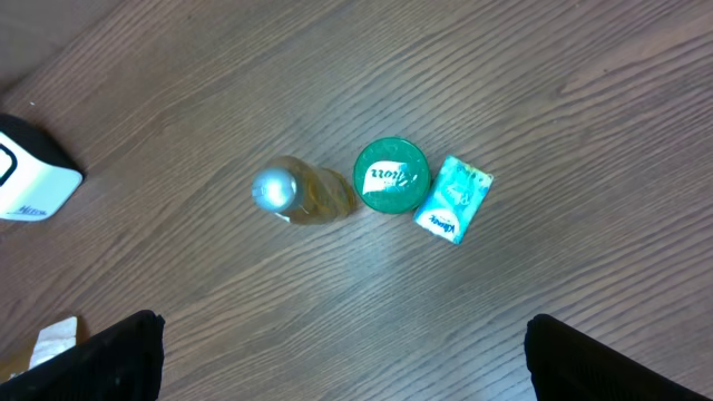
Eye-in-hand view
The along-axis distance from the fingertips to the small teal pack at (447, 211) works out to 24 cm.
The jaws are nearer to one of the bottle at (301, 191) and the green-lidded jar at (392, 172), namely the bottle.
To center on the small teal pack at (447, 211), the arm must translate right.
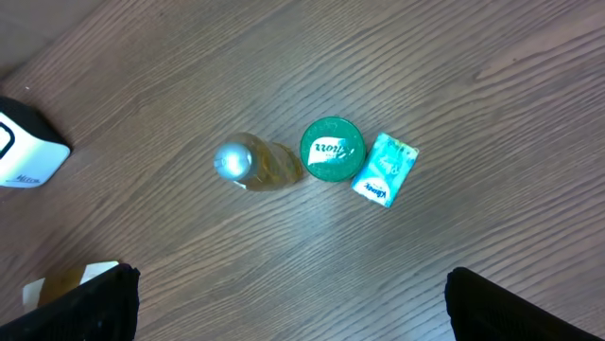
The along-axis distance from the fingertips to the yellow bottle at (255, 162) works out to 15 cm.
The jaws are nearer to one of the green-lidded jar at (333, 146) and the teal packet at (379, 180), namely the green-lidded jar.
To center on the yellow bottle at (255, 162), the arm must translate left.
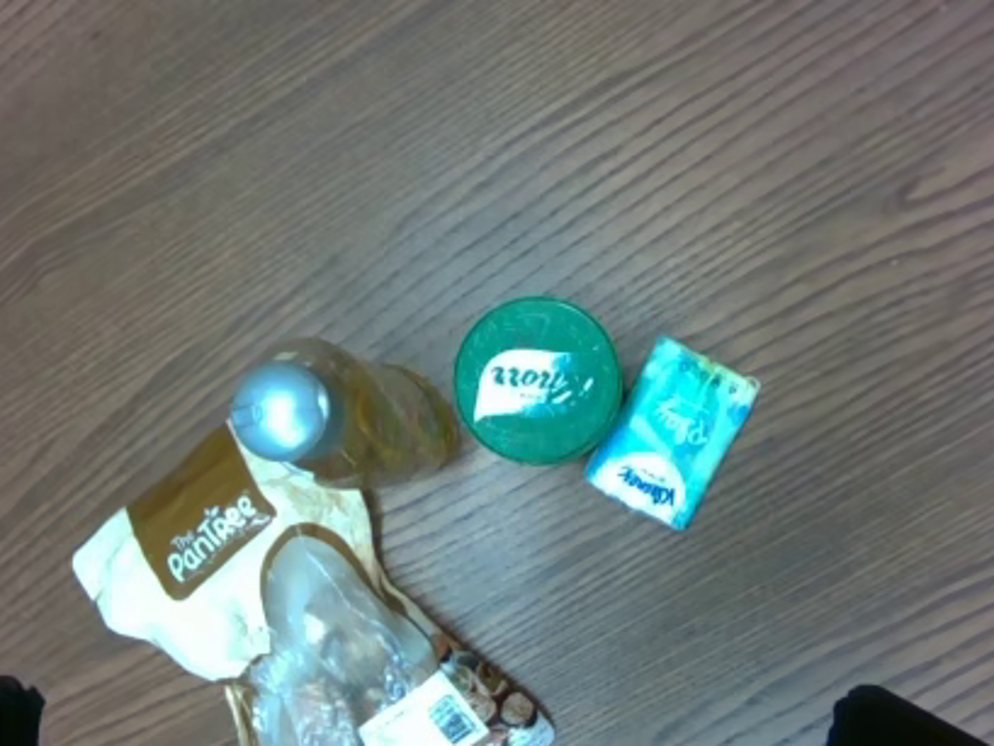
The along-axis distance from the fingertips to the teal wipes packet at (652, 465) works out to 24 cm.
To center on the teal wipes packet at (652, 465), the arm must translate right.
